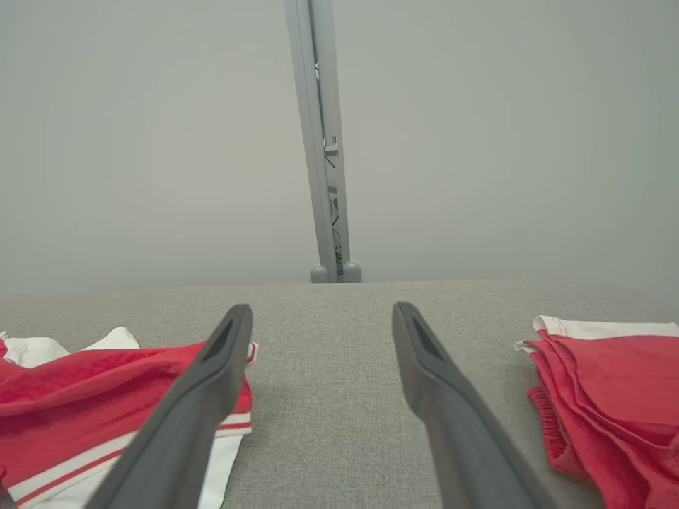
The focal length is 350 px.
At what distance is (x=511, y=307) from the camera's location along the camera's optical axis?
38.7cm

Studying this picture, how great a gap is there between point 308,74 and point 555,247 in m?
0.570

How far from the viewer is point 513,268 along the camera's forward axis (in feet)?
2.436

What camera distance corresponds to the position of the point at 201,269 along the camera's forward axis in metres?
0.790

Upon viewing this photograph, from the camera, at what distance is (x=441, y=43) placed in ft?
1.901

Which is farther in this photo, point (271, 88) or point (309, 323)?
point (271, 88)

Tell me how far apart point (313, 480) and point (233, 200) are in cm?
59.5

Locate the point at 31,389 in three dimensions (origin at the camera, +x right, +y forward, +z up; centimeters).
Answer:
(-22.9, 23.2, -10.0)

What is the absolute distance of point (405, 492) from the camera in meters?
0.211

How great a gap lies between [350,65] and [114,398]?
1.924 ft

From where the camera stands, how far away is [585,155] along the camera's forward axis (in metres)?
0.634

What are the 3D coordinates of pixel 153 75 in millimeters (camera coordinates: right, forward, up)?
(-332, 618, 318)

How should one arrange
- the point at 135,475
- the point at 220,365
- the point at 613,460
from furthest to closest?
the point at 613,460 > the point at 220,365 > the point at 135,475

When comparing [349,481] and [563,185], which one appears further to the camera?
[563,185]

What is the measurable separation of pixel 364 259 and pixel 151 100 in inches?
20.19

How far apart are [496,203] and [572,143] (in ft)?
0.491

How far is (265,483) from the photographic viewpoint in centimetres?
21.7

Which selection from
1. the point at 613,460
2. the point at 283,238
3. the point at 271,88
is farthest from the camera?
the point at 283,238

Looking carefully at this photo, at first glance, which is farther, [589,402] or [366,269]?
[366,269]

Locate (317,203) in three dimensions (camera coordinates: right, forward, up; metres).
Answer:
(-0.046, 0.711, 0.101)

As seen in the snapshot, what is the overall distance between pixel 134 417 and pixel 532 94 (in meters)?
0.698

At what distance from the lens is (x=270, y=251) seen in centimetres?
76.1

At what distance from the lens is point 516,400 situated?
268mm
